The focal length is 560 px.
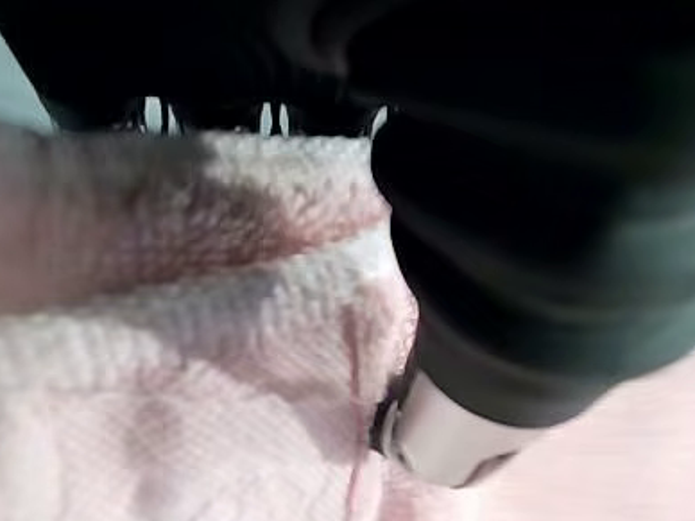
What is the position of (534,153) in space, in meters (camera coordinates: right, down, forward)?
(0.017, -0.010, 0.058)

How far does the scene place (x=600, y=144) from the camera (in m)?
0.051

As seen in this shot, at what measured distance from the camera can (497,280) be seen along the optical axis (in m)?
0.070

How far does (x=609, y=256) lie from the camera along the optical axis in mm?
57

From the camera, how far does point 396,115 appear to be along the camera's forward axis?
78 millimetres

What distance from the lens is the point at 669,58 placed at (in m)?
0.046

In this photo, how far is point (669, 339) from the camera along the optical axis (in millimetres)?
71

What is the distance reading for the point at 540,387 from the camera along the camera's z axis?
0.080 meters

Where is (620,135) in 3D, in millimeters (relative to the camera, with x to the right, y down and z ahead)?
(21, -10, 50)

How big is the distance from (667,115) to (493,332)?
3.5 centimetres

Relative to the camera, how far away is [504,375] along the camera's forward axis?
8.1 cm

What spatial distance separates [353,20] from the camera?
63mm

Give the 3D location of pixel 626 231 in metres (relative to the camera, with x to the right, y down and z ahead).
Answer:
(0.025, -0.002, 0.055)
